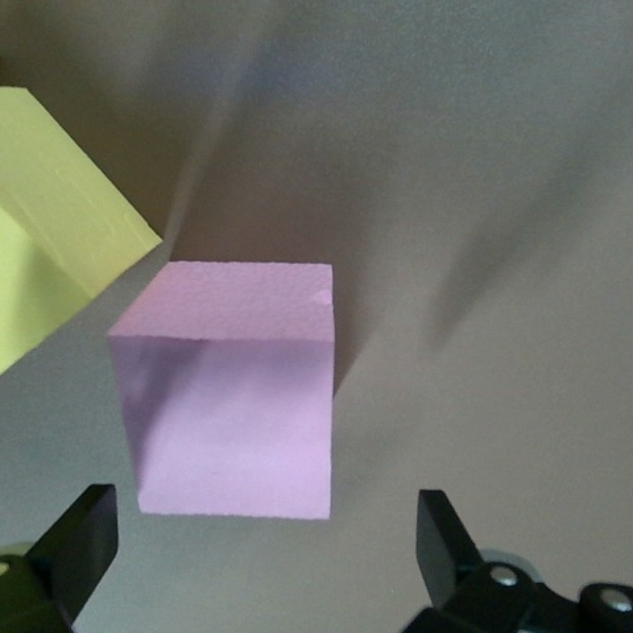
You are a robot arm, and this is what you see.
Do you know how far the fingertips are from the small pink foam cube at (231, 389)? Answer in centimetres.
5.5
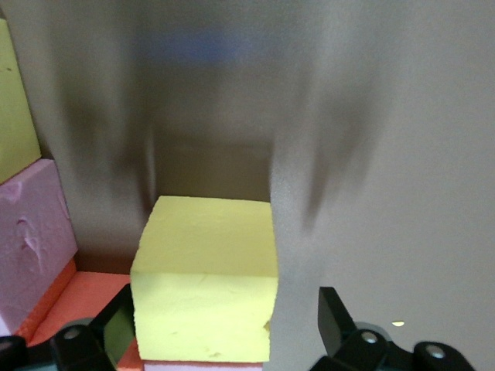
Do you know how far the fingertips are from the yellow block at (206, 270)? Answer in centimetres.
5.6
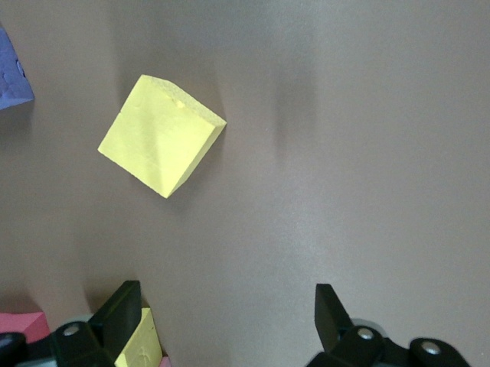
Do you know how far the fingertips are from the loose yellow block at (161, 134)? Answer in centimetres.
11.5
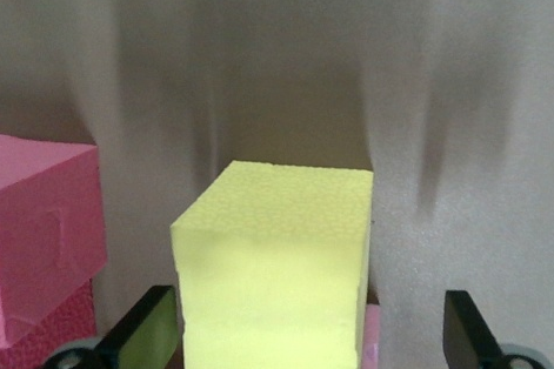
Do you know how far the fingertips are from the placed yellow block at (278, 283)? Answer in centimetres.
3.3
